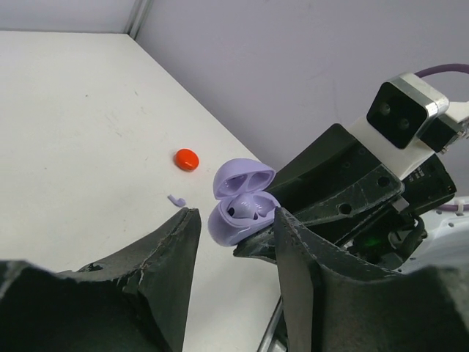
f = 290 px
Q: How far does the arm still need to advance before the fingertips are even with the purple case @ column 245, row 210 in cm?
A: 0.6 cm
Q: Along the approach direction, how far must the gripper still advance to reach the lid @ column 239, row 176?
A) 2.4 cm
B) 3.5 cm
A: A
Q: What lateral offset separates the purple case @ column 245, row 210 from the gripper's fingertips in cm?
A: Right 0.5 cm
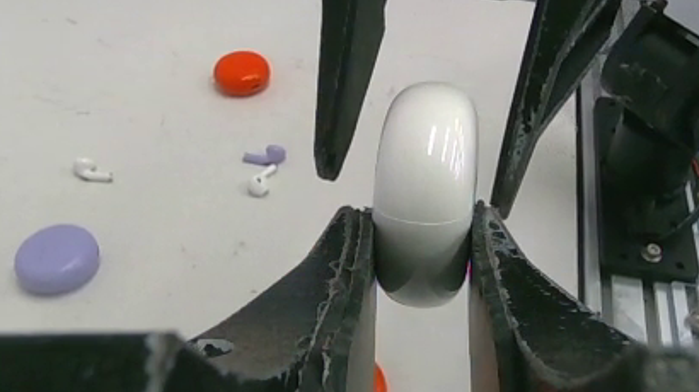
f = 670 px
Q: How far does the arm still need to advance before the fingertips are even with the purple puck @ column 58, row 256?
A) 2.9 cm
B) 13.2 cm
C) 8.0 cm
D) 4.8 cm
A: B
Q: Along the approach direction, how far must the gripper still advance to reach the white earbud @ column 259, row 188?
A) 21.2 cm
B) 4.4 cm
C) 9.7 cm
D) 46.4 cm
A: A
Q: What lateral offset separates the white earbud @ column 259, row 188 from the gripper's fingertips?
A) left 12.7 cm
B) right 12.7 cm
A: A
